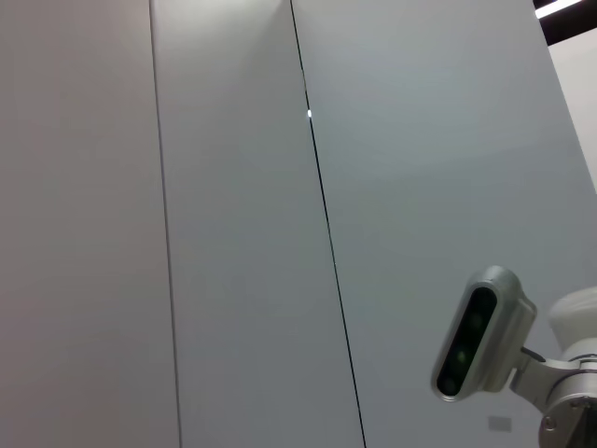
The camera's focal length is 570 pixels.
how far between the pale grey panelled wall located at (233, 224) and the spot at pixel (56, 427)
About 32.4 centimeters apart.
Give me the difference in range between the pale grey panelled wall located at (233, 224) and the spot at pixel (74, 95), the first being farther.
Around 16.3 centimeters, I think.
Between the spot at pixel (100, 86) and the spot at pixel (318, 119), which is further from where the shot was taken?
I'd go with the spot at pixel (318, 119).
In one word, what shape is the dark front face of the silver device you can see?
Oval
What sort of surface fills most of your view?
Plain, pale upright panels
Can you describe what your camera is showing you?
I see tall, pale panels with thin seams between them, and at the lower right a silver device with a dark, rounded front on a white and grey mount.
Give me the range from the camera to the spot at pixel (56, 427).
About 40.9 centimeters from the camera.
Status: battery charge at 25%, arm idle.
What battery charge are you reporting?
My battery charge is at 25%.
